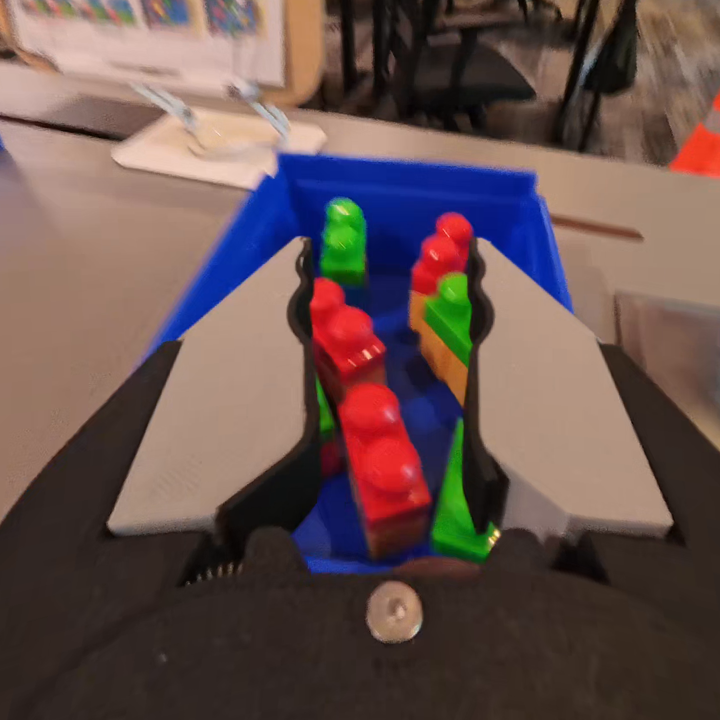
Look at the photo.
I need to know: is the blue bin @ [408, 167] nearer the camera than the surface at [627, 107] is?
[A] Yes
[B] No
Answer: A
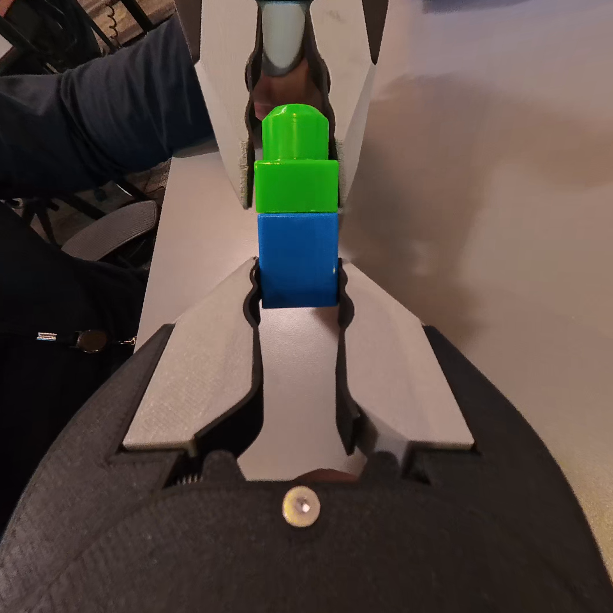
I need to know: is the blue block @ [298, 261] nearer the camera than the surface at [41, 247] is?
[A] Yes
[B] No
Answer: A
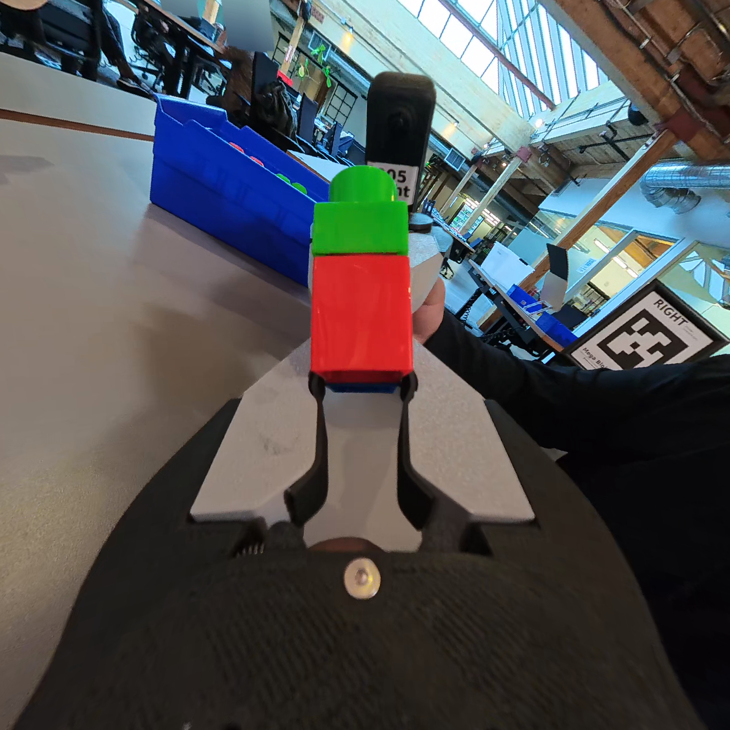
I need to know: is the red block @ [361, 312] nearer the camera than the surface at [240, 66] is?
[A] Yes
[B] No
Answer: A
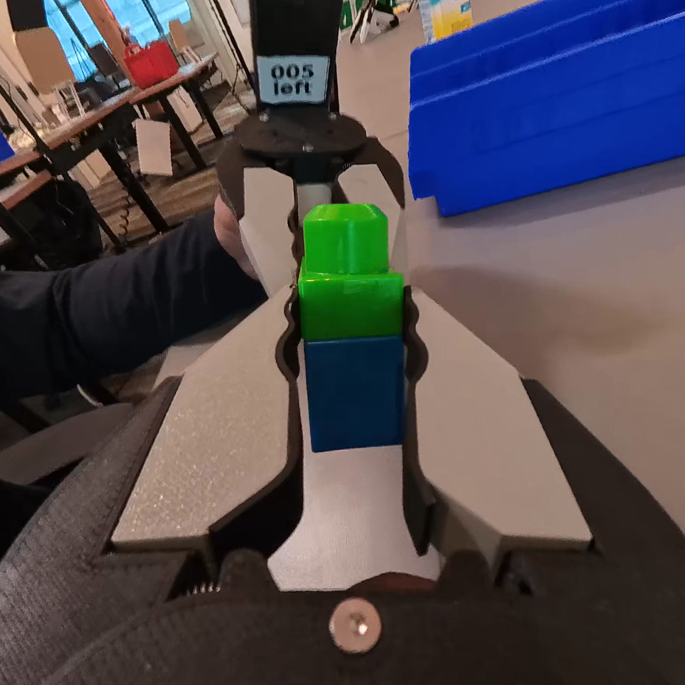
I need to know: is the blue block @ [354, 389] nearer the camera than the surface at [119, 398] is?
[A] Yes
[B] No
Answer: A
